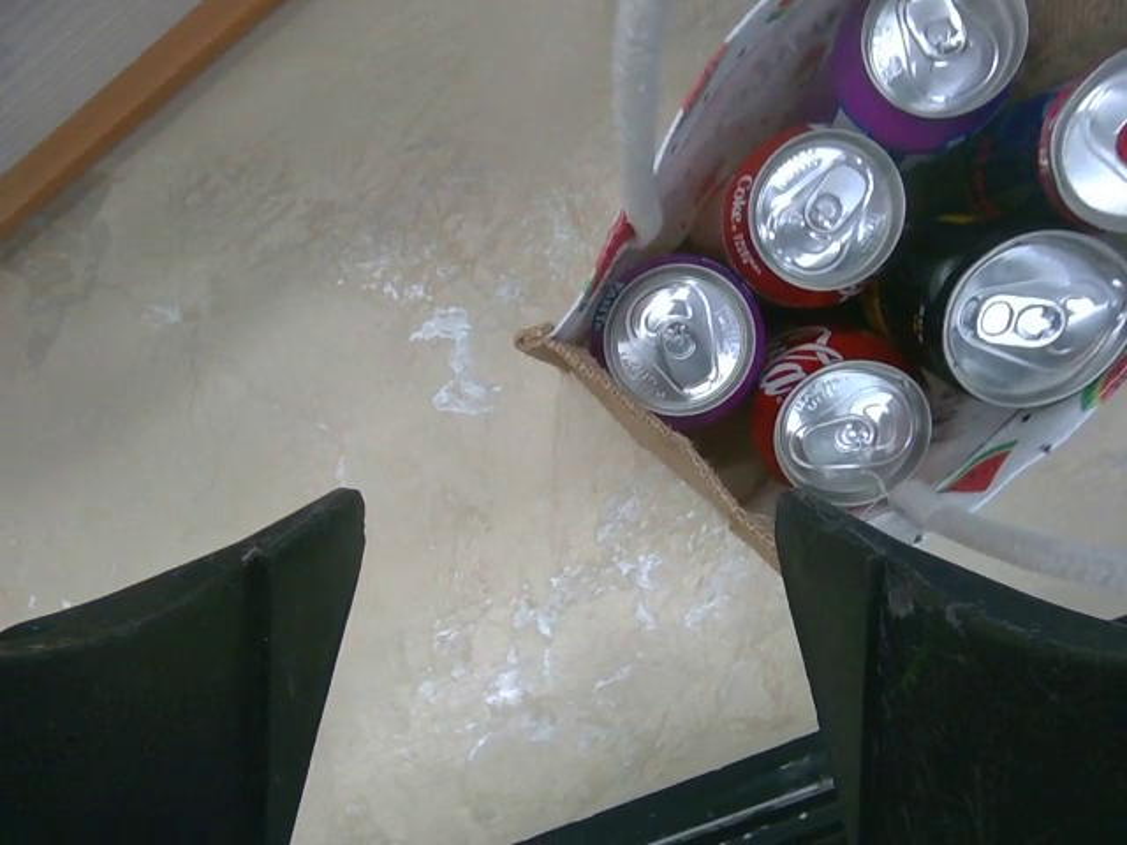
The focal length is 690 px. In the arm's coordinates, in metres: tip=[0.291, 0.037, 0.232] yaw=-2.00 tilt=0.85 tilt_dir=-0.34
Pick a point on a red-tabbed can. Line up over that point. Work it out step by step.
Red-tabbed can: at (839, 405)
Spot straight below the gripper: (614, 440)
Offset right in the picture ≈ 0.082 m
Offset up in the picture ≈ 0.020 m
Picture right, in the arm's axes = (cos(yaw), sin(yaw)) = (cos(-2.00), sin(-2.00)) = (-0.416, -0.909)
Picture up, in the arm's axes = (-sin(yaw), cos(yaw)) = (0.909, -0.416)
Move = offset right × picture right + offset up × picture up = 0.082 × (-0.416, -0.909) + 0.020 × (0.909, -0.416) = (-0.016, -0.083) m
Goal = tip + move = (0.291, 0.037) + (-0.016, -0.083) = (0.275, -0.046) m
Distance to move = √((-0.016)² + (-0.083)²) = 0.085 m
Lined up to begin with (within 0.02 m)? 0.085 ≥ 0.02, so no
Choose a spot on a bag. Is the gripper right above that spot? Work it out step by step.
Bag: at (752, 87)
Spot straight below the gripper: (614, 440)
Offset right in the picture ≈ 0.052 m
Offset up in the picture ≈ 0.131 m
Picture right, in the arm's axes = (cos(yaw), sin(yaw)) = (cos(-2.00), sin(-2.00)) = (-0.416, -0.909)
Picture up, in the arm's axes = (-sin(yaw), cos(yaw)) = (0.909, -0.416)
Move = offset right × picture right + offset up × picture up = 0.052 × (-0.416, -0.909) + 0.131 × (0.909, -0.416) = (0.097, -0.102) m
Goal = tip + move = (0.291, 0.037) + (0.097, -0.102) = (0.388, -0.065) m
Distance to move = √(0.097² + (-0.102)²) = 0.141 m
Lined up (within 0.02 m)? 0.141 ≥ 0.02, so no
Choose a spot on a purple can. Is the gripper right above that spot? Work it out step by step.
Purple can: at (925, 69)
Spot straight below the gripper: (614, 440)
Offset right in the picture ≈ 0.109 m
Offset up in the picture ≈ 0.134 m
Picture right, in the arm's axes = (cos(yaw), sin(yaw)) = (cos(-2.00), sin(-2.00)) = (-0.416, -0.909)
Picture up, in the arm's axes = (-sin(yaw), cos(yaw)) = (0.909, -0.416)
Move = offset right × picture right + offset up × picture up = 0.109 × (-0.416, -0.909) + 0.134 × (0.909, -0.416) = (0.076, -0.155) m
Goal = tip + move = (0.291, 0.037) + (0.076, -0.155) = (0.367, -0.118) m
Distance to move = √(0.076² + (-0.155)²) = 0.173 m
Lined up (within 0.02 m)? 0.173 ≥ 0.02, so no
